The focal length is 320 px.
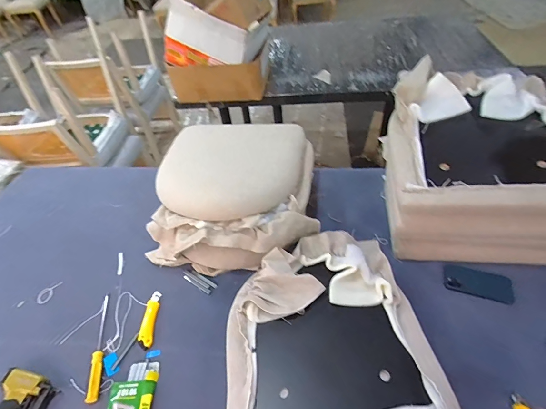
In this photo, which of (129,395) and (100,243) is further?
(100,243)

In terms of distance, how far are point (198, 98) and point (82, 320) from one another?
1272mm

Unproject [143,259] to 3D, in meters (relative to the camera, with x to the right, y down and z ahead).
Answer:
(-0.420, 0.180, 1.038)

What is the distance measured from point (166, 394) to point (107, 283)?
402mm

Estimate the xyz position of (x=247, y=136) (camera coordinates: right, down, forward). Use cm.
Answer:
(-8.2, -21.9, 103.7)

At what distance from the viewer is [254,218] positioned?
0.879m

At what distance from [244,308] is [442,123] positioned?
0.723 meters

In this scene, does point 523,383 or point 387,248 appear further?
point 387,248

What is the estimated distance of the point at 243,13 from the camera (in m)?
1.477

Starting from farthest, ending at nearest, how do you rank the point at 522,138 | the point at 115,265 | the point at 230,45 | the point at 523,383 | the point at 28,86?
the point at 28,86 > the point at 230,45 > the point at 115,265 > the point at 522,138 > the point at 523,383

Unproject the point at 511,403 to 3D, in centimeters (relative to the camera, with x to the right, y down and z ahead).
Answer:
(50.2, 42.0, 67.7)

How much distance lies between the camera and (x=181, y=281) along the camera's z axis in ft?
3.194

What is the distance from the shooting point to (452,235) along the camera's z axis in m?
0.826

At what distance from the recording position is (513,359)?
28.82 inches

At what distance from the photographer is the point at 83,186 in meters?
1.351

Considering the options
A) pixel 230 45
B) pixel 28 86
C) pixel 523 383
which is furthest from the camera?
pixel 28 86

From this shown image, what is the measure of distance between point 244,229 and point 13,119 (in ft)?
7.558

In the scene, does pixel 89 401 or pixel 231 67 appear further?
pixel 231 67

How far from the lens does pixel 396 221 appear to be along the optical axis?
0.842 m

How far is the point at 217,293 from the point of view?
942mm

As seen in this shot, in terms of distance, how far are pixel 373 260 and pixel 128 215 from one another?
87.6 centimetres

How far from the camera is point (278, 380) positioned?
700mm

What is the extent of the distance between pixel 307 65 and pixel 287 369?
78.02 inches
